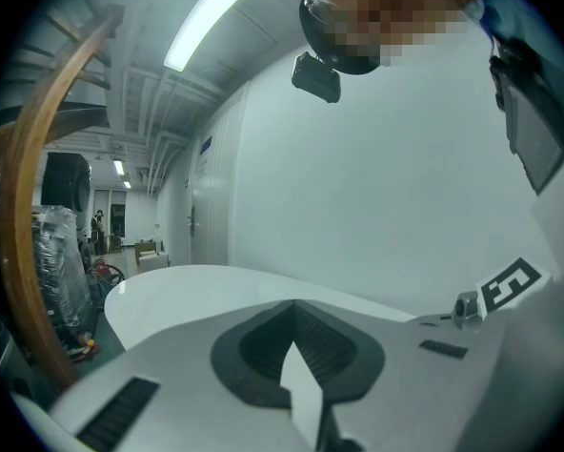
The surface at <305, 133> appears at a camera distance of 525 millimetres.
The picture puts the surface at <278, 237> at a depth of 654 millimetres.
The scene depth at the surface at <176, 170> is 1693 millimetres.
